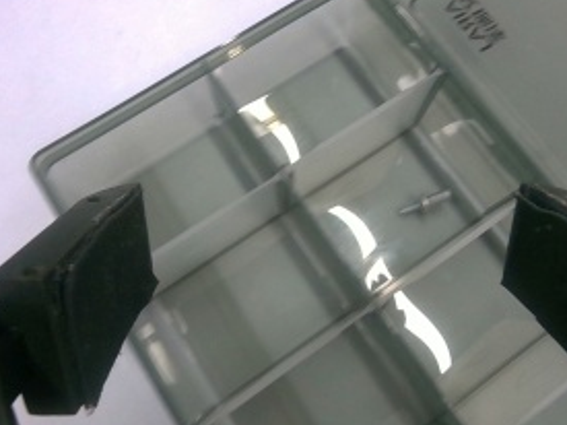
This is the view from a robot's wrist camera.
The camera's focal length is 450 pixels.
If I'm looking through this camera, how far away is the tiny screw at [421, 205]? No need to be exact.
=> Roughly 18 centimetres from the viewpoint.
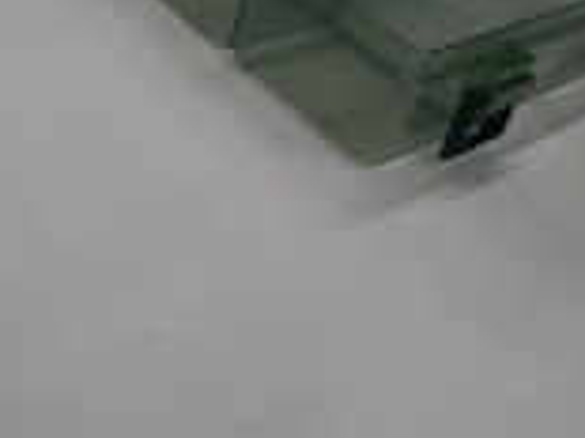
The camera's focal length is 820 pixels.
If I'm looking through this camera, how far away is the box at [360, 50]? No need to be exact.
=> Roughly 22 centimetres from the viewpoint.
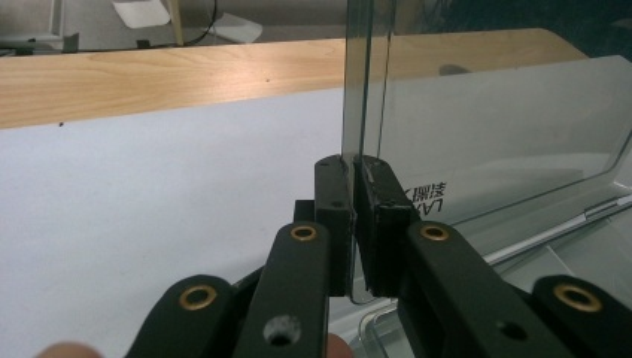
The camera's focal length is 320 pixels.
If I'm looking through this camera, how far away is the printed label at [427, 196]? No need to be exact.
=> Roughly 14 centimetres from the viewpoint.
